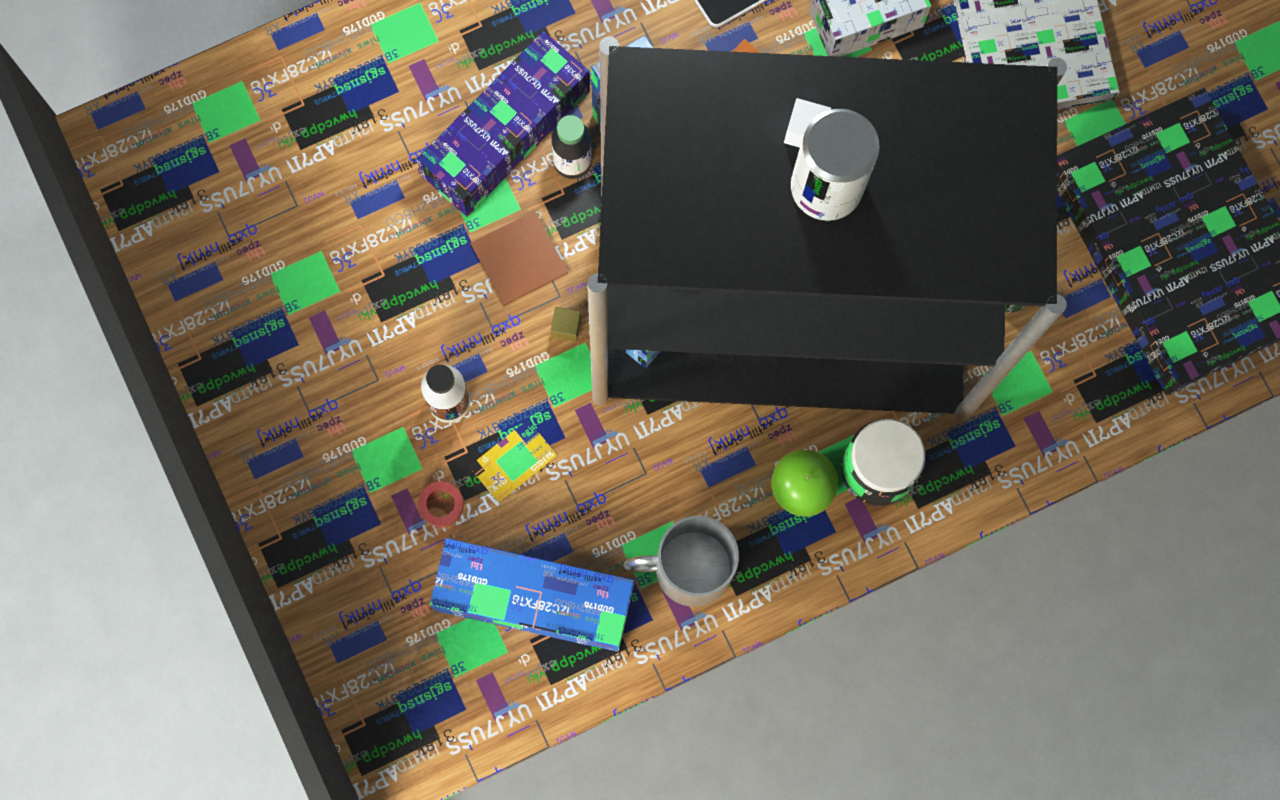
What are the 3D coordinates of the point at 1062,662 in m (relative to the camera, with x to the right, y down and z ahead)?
(0.603, 0.374, 2.925)

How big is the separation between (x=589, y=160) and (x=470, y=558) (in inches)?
19.21

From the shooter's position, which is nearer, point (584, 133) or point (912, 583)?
point (584, 133)

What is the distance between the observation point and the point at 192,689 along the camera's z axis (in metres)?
2.900

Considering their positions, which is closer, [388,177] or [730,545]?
[730,545]

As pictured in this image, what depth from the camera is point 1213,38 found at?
2.451 metres

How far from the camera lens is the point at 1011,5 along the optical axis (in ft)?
7.961

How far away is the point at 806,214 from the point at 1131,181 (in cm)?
64.6

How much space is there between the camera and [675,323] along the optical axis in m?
2.102

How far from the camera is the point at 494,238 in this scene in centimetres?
238.5

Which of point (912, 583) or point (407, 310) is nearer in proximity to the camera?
point (407, 310)

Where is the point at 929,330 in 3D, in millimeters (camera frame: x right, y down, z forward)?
(297, -71, 2104)

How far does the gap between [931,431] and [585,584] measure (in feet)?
1.448

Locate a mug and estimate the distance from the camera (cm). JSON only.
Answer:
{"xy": [692, 561], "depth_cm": 231.2}

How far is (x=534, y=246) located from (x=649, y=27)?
0.303 metres

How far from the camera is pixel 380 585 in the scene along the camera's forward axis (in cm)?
230.5

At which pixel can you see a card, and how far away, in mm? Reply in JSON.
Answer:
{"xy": [513, 461], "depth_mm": 2335}

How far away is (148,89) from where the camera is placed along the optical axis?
241.9 cm

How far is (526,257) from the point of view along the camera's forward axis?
2.381 m
